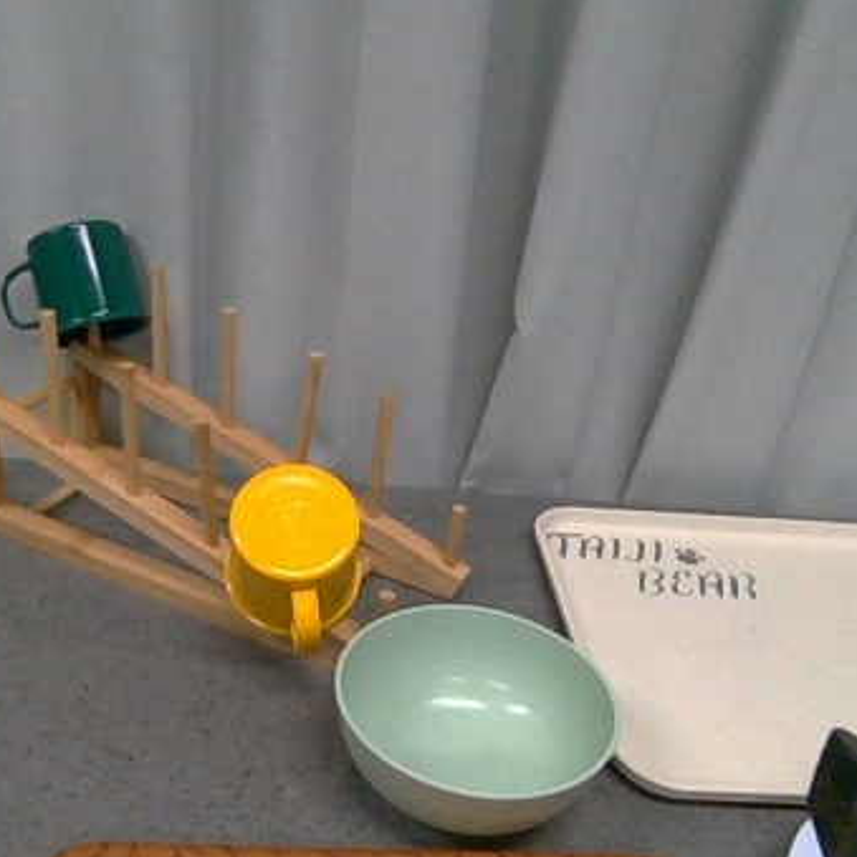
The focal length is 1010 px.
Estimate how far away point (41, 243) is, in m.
0.67
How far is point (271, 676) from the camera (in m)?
0.58
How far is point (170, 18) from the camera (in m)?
0.61
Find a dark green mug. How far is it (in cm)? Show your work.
Pixel: (84, 279)
Endpoints: (63, 226), (80, 339)
Span in pixels = √((80 - 63)² + (339 - 226)²) = 114 px
Actual span ≈ 7.4 cm
Distance = focal length × actual span / span in pixels = 1010 × 7.4 / 114 = 65.6 cm
